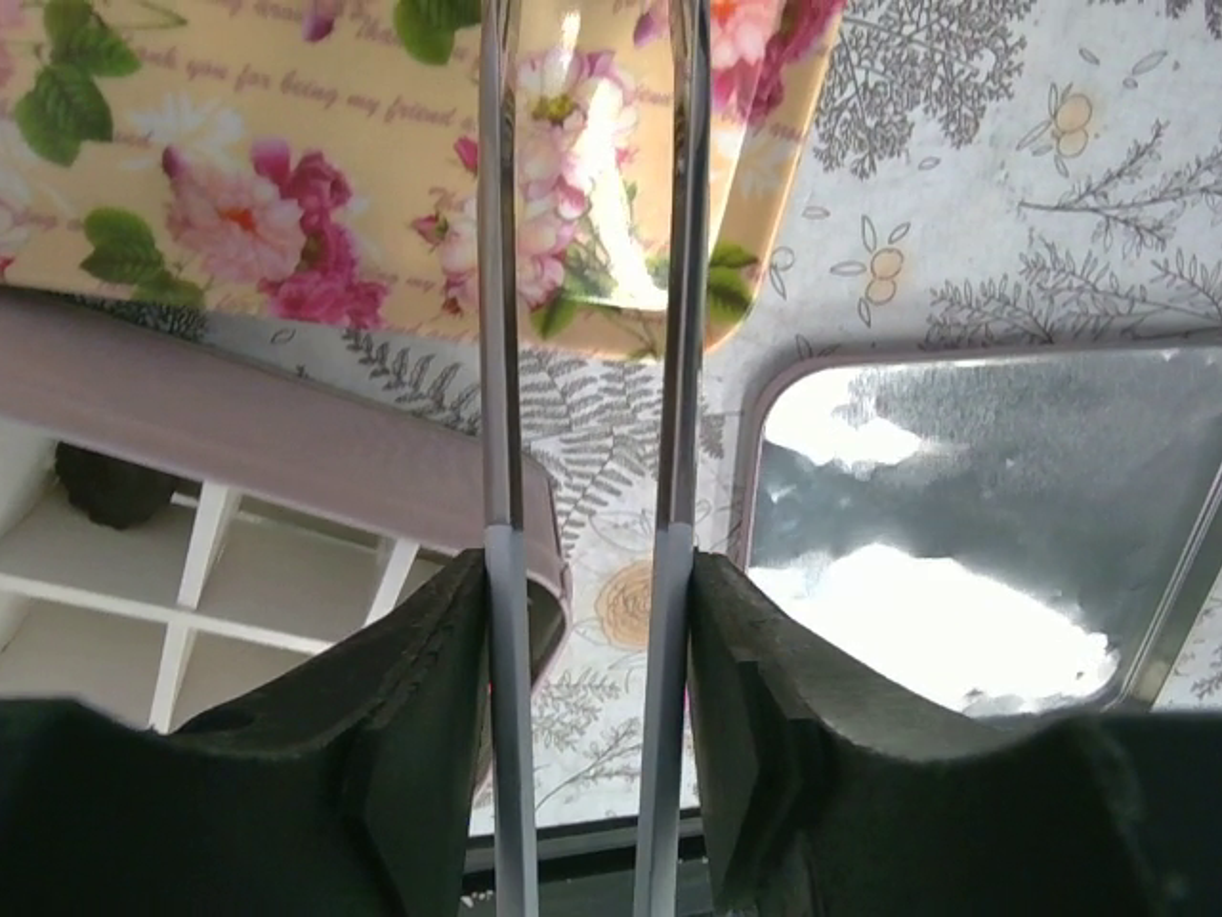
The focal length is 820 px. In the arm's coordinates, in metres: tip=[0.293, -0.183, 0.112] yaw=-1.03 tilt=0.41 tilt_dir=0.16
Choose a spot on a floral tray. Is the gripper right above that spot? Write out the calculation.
Floral tray: at (178, 151)
Spot straight below the gripper: (545, 370)
Gap right in the picture ≈ -0.084 m
Gap up in the picture ≈ 0.062 m
Picture right, in the arm's axes = (cos(yaw), sin(yaw)) = (cos(-1.03), sin(-1.03)) = (0.515, -0.857)
Picture up, in the arm's axes = (-sin(yaw), cos(yaw)) = (0.857, 0.515)
Move = gap right * picture right + gap up * picture up = -0.084 * (0.515, -0.857) + 0.062 * (0.857, 0.515) = (0.010, 0.104) m
Target = tip + move = (0.293, -0.183) + (0.010, 0.104) = (0.303, -0.079) m
Distance to move = sqrt(0.010^2 + 0.104^2) = 0.104 m
Lined up (within 0.02 m)? 0.104 >= 0.02, so no
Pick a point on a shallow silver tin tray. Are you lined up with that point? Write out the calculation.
Shallow silver tin tray: at (993, 497)
Spot straight below the gripper: (545, 370)
Gap right in the picture ≈ 0.151 m
Gap up in the picture ≈ -0.055 m
Picture right, in the arm's axes = (cos(yaw), sin(yaw)) = (cos(-1.03), sin(-1.03)) = (0.515, -0.857)
Picture up, in the arm's axes = (-sin(yaw), cos(yaw)) = (0.857, 0.515)
Move = gap right * picture right + gap up * picture up = 0.151 * (0.515, -0.857) + (-0.055) * (0.857, 0.515) = (0.031, -0.158) m
Target = tip + move = (0.293, -0.183) + (0.031, -0.158) = (0.324, -0.341) m
Distance to move = sqrt(0.031^2 + (-0.158)^2) = 0.161 m
Lined up (within 0.02 m)? 0.161 >= 0.02, so no
